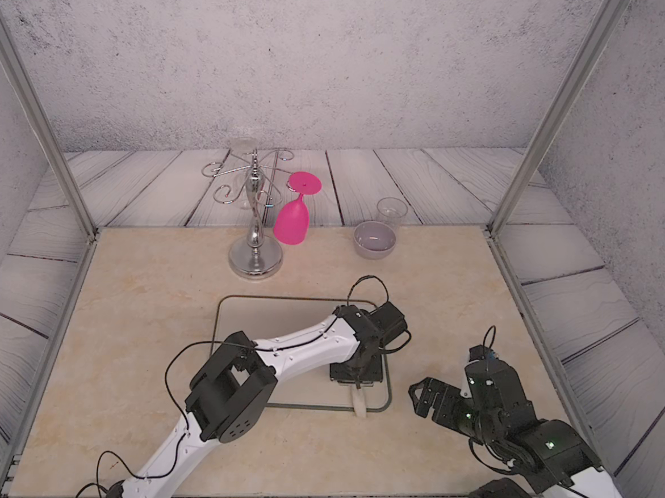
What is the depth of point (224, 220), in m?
1.255
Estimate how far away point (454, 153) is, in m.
1.092
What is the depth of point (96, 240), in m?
1.238
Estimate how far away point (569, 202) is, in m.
0.977
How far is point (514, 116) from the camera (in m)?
1.010
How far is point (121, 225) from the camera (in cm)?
127.8
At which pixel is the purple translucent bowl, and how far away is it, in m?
(373, 239), 1.167 m
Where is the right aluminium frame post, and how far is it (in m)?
(598, 54), 0.875 m
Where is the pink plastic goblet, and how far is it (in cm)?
(291, 226), 103.5 cm
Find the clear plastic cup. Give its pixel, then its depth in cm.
(393, 210), 121.7 cm
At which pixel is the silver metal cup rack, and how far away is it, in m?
(257, 255), 1.152 m
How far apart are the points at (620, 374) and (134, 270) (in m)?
1.108
